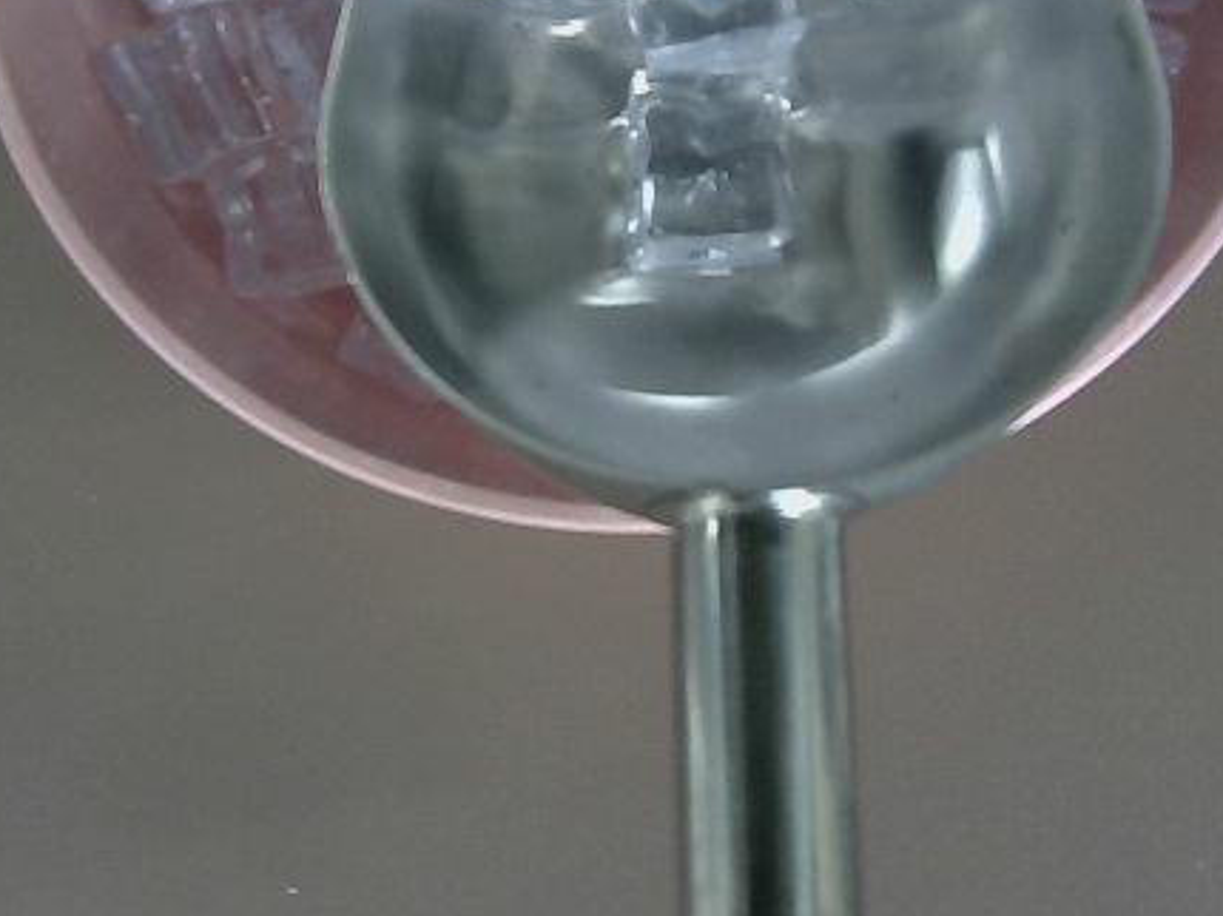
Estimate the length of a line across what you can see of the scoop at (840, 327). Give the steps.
Real size ≈ 9.1 cm
Edges: (385, 327), (1102, 327)
Size in the image = 1102 - 385 = 717 px
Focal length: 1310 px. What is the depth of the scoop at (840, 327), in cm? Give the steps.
Distance = focal length * real size / size in the image = 1310 * 9.1 / 717 = 16.6 cm
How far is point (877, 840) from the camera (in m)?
0.25
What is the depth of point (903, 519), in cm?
26.6
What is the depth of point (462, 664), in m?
0.26
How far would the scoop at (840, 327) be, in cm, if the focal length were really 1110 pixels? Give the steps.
Distance = focal length * real size / size in the image = 1110 * 9.1 / 717 = 14.1 cm
